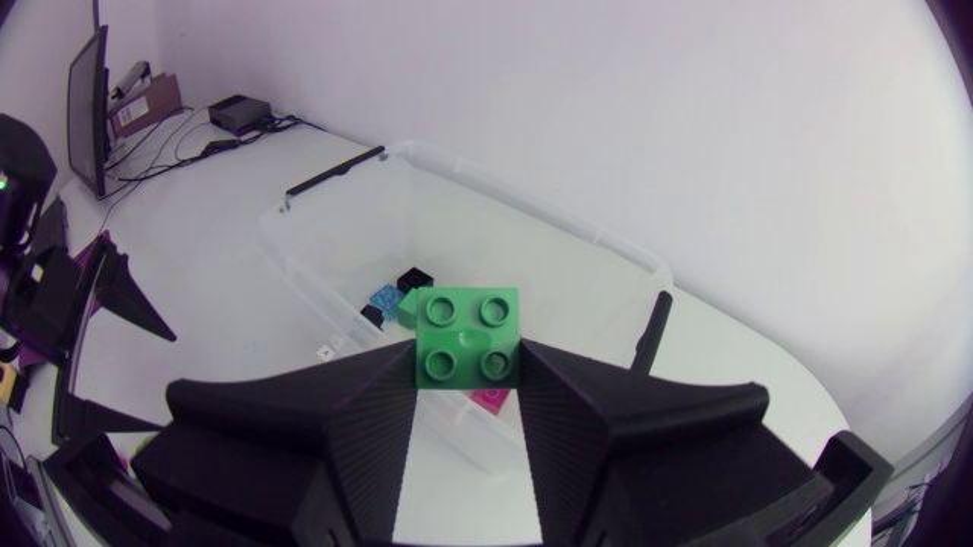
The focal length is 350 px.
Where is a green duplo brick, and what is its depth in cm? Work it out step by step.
Location: (467, 338)
Opposite edges: (417, 338), (519, 338)
Span in the image = 519 - 417 = 102 px
True span ≈ 3.0 cm
Depth = focal length × true span / span in the image = 350 × 3.0 / 102 = 10.3 cm
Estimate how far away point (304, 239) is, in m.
0.275
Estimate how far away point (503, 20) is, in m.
0.408
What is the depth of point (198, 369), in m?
0.294
